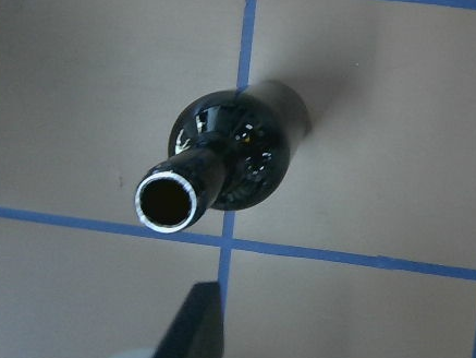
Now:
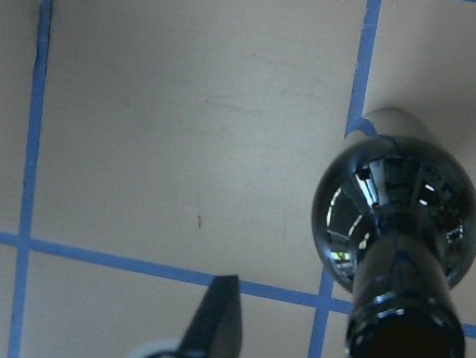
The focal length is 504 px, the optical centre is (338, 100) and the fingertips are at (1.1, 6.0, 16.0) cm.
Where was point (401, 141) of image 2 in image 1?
[240, 96]
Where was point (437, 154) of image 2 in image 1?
[260, 106]
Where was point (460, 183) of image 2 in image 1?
[272, 123]
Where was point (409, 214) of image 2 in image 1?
[224, 140]
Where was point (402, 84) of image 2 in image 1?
[277, 62]
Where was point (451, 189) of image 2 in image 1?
[265, 129]
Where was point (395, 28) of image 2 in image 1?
[270, 17]
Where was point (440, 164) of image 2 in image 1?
[261, 112]
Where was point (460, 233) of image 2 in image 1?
[267, 157]
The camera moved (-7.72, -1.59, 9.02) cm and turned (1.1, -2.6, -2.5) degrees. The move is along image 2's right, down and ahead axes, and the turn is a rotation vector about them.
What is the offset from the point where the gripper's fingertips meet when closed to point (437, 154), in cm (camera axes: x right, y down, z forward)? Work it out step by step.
Match in image 1: (260, 106)
Lens distortion: small
Without the rotation = (260, 106) rotated by (-1.1, 2.6, 2.5) degrees = (283, 113)
Shift in x = 283 - 437 = -154 px
Pixels from centre = 283 - 338 = -55 px
Depth = (focal length · move right - pixels from centre · move ahead) / shift = (504 · (-7.72) - (-55) · 9.02) / (-154) = (-3890.88 - (-496.1)) / (-154) = -3394.78 / (-154) = 22.0 cm
Right of the camera = (x - centre x) · depth / focal length = (437 - 338) · 22.0 / 504 = 4.3 cm
Down from the camera = (y - centre y) · depth / focal length = (154 - 100) · 22.0 / 504 = 2.4 cm
From the fingertips = (right, down, depth) - fingertips = (4.3, 2.4, 22.0) - (1.1, 6.0, 16.0) = (3.2, -3.6, 6.0) cm
Between the fingers? no
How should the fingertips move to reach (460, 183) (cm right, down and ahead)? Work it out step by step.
Match in image 1: (272, 123)
Lens distortion: small
Without the rotation = (272, 123) rotated by (-1.1, 2.6, 2.5) degrees = (294, 130)
Shift in x = 294 - 460 = -166 px
Pixels from centre = 294 - 338 = -44 px
Depth = (focal length · move right - pixels from centre · move ahead) / shift = (504 · (-7.72) - (-44) · 9.02) / (-166) = (-3890.88 - (-396.88)) / (-166) = -3494 / (-166) = 21.0 cm
Right of the camera = (x - centre x) · depth / focal length = (460 - 338) · 21.0 / 504 = 5.1 cm
Down from the camera = (y - centre y) · depth / focal length = (183 - 100) · 21.0 / 504 = 3.5 cm
From the fingertips = (right, down, depth) - fingertips = (5.1, 3.5, 21.0) - (1.1, 6.0, 16.0) = (4.0, -2.5, 5.0) cm
Between the fingers? no
